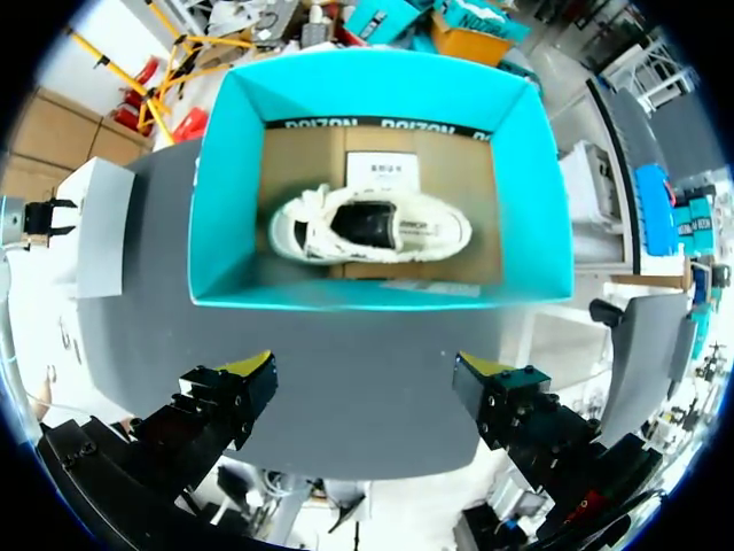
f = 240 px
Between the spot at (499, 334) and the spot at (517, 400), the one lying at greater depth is the spot at (499, 334).
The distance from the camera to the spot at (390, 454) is 35.4 cm.
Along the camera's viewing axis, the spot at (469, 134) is 32.9 cm out.
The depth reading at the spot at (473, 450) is 35.6 cm.
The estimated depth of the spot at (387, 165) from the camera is 34.3 cm.
